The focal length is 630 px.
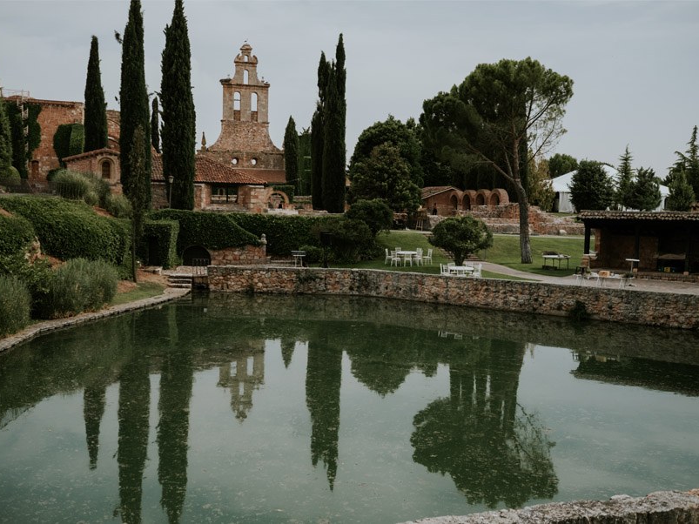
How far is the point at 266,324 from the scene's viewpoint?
18395mm

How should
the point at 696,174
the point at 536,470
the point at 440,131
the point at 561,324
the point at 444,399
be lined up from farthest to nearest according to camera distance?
the point at 696,174 > the point at 440,131 > the point at 561,324 > the point at 444,399 > the point at 536,470

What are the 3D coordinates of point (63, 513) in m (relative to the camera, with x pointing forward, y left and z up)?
(6.66, 3.02, -2.67)

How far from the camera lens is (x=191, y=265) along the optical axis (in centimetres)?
2898

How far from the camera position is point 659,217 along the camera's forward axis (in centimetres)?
2321

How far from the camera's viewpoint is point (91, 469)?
7.81 m

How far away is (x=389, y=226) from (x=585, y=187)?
20074 mm

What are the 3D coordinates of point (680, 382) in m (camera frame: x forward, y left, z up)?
(13.07, -6.80, -2.48)

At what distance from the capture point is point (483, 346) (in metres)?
16.2

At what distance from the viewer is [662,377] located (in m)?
13.5

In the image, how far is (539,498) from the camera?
745 cm

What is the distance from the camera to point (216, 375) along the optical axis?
41.2ft

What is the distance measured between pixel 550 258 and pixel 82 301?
760 inches

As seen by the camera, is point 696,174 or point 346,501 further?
point 696,174

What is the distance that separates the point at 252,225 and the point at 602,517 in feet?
86.0

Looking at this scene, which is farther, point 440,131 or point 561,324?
point 440,131

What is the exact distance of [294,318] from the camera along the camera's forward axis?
19.6m

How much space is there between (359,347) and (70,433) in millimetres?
7899

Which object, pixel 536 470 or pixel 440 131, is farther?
pixel 440 131

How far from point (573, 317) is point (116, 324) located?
1391 cm

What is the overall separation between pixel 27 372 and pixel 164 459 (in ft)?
17.2

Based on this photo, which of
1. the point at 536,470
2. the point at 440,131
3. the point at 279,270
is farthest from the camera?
the point at 440,131

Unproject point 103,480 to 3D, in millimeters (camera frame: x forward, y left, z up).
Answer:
(7532, 2948, -2609)
